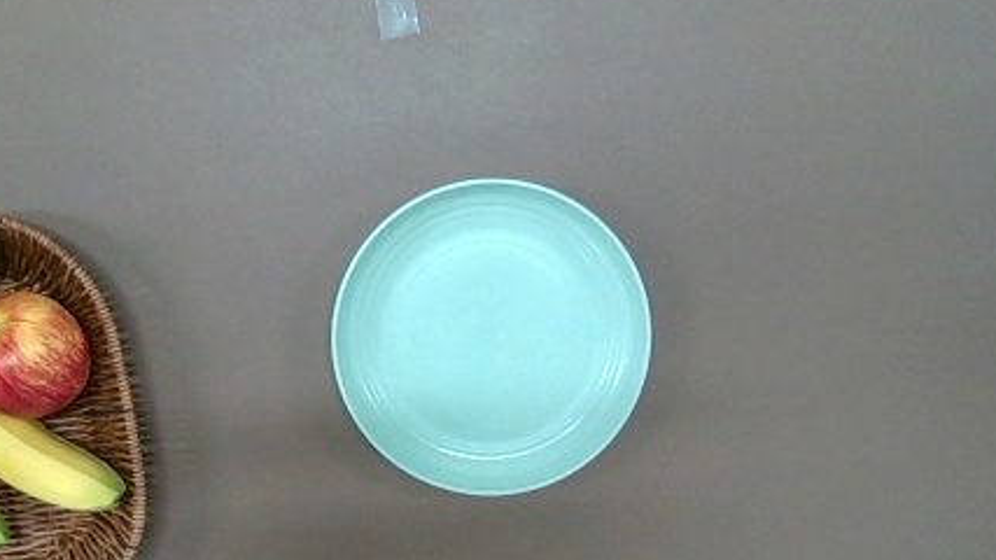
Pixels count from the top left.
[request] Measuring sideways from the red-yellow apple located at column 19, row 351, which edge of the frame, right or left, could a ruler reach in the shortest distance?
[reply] Left.
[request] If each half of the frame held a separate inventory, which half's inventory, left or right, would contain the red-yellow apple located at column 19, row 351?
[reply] Left.
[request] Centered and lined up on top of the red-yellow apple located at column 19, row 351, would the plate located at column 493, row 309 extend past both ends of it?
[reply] Yes.
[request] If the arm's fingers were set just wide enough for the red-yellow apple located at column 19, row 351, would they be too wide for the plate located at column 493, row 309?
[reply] No.
